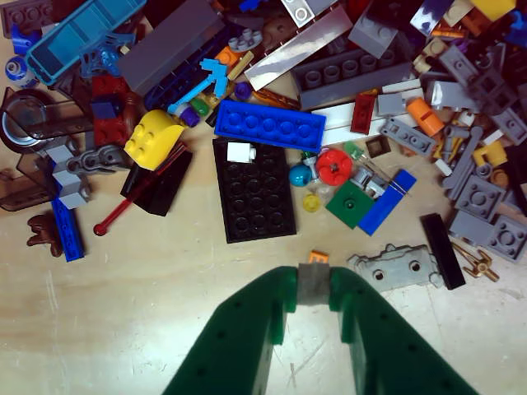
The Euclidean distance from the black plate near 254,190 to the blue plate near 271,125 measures 0.045 metres.
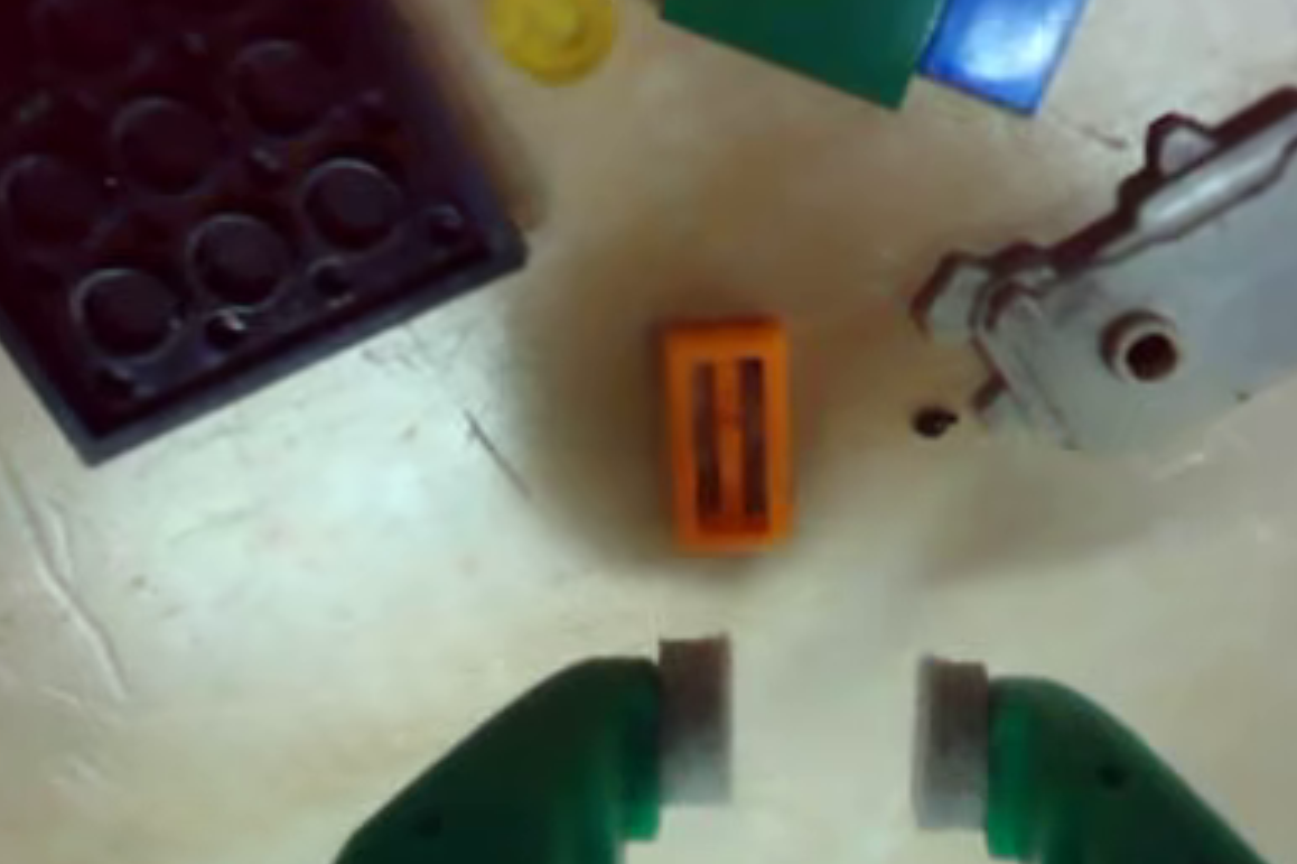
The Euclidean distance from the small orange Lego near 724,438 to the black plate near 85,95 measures 0.065 metres.
